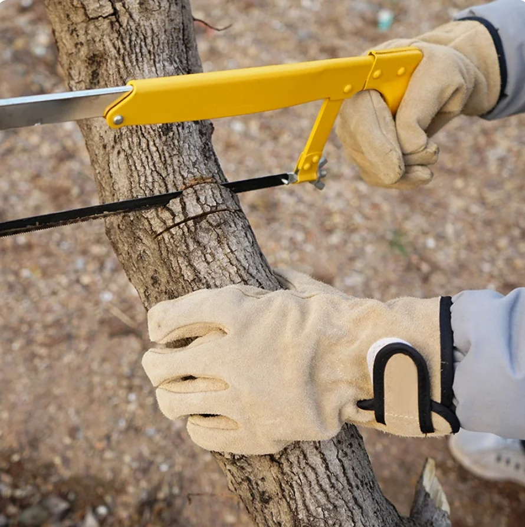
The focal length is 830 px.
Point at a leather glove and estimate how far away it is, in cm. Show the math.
Location: (300, 365)
Edges: (142, 362), (451, 365)
Size in the image = sqrt((451 - 142)**2 + (365 - 362)**2) = 309 px
Actual size ~ 20.1 cm
Distance = focal length * actual size / size in the image = 830 * 20.1 / 309 = 54.0 cm
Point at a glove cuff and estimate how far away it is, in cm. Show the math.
Location: (413, 385)
Edges: (401, 434), (441, 297)
Size in the image = sqrt((441 - 401)**2 + (434 - 297)**2) = 143 px
Actual size ~ 9.1 cm
Distance = focal length * actual size / size in the image = 830 * 9.1 / 143 = 52.8 cm
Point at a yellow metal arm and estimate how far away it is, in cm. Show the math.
Location: (269, 95)
Edges: (107, 109), (409, 78)
Size in the image = sqrt((409 - 107)**2 + (109 - 78)**2) = 304 px
Actual size ~ 21.3 cm
Distance = focal length * actual size / size in the image = 830 * 21.3 / 304 = 58.2 cm
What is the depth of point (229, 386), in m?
0.532
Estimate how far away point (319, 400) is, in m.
0.540
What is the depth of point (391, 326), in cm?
53.8
